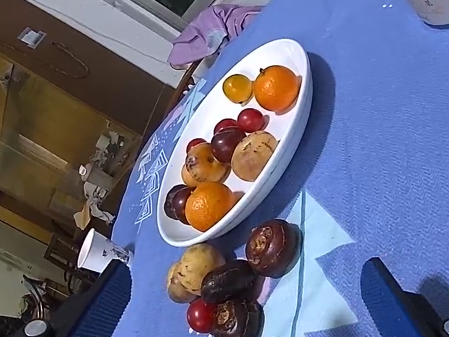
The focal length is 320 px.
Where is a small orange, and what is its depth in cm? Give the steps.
Pixel: (278, 83)
Opposite edges: (264, 107), (288, 68)
Apparent size = sqrt((288 - 264)**2 + (107 - 68)**2) = 46 px
True size ~ 4.5 cm
Distance = focal length * true size / apparent size = 320 * 4.5 / 46 = 31.3 cm
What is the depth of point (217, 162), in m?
0.34
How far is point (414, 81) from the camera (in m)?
0.20
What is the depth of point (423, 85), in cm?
19.4
